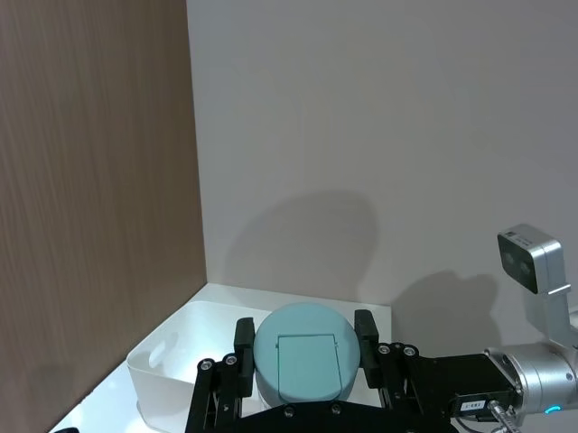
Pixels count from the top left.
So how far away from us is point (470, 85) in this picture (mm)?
Approx. 684 mm
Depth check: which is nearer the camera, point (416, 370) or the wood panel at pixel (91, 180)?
Point (416, 370)
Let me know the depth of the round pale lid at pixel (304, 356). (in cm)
Approx. 16.3 cm
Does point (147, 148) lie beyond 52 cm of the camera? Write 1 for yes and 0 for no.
1
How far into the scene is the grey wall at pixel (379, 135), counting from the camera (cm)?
Approx. 75.3 cm
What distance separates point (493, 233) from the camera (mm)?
Approx. 752 mm
